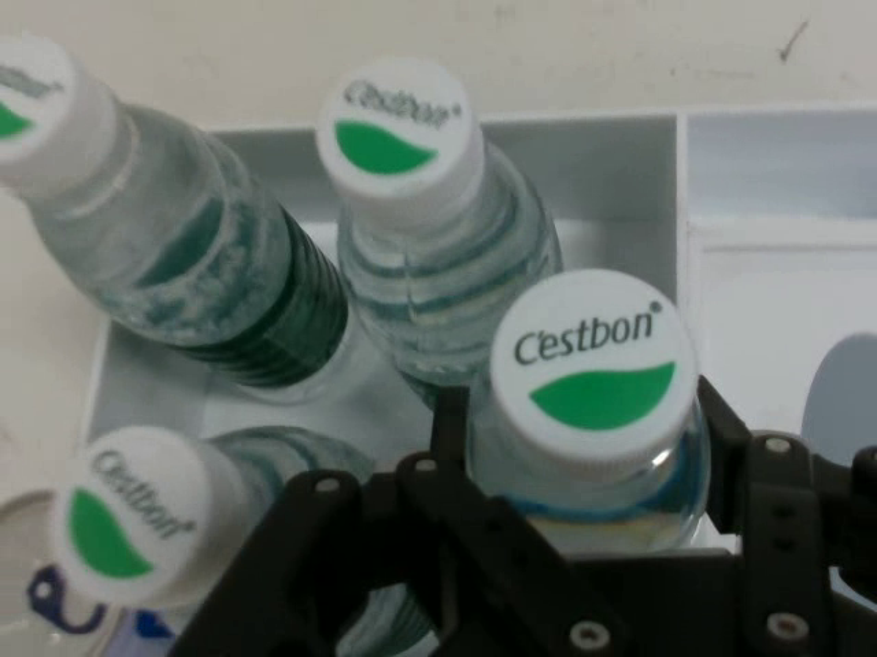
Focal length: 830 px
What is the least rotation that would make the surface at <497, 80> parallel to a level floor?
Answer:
0°
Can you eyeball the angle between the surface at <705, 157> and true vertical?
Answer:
0°
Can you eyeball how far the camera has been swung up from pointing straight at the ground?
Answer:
21°
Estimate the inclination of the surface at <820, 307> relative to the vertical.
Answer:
85°
